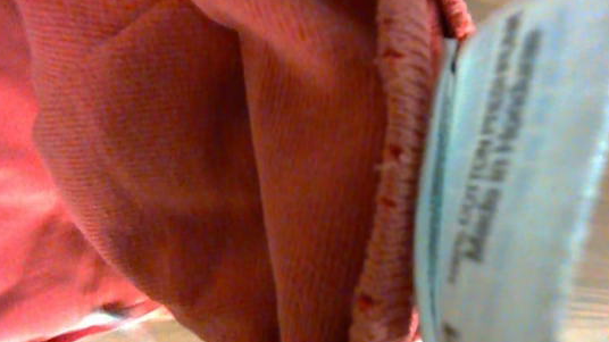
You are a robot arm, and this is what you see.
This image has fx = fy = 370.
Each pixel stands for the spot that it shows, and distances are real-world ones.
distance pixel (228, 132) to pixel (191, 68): 0.019 m.
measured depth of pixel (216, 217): 0.094 m.
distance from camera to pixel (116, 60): 0.095 m.
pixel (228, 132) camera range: 0.097 m.
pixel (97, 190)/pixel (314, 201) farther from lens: Pixel (97, 190).
